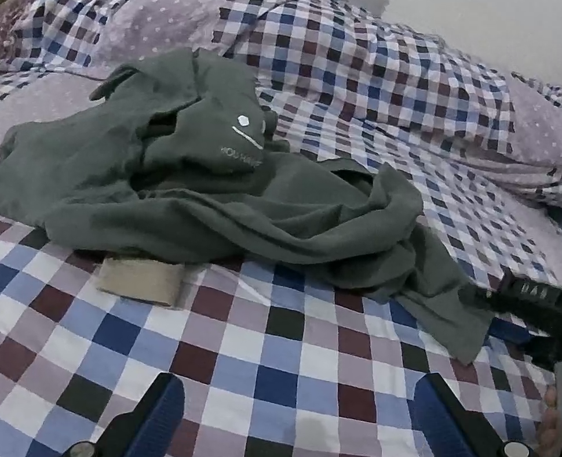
How far apart, point to point, are the crumpled grey-green garment located at (209, 184) and point (141, 37), in cm? Leave out the unit.
49.4

Say the depth of the crumpled grey-green garment located at (209, 184). Answer in cm. Leave out the unit.
27.1

Which one is closer up, the checked bed located at (278, 403) or point (480, 373)?
checked bed located at (278, 403)

Is point (412, 333) nearer the camera than point (21, 451), or is it the reverse?
point (21, 451)

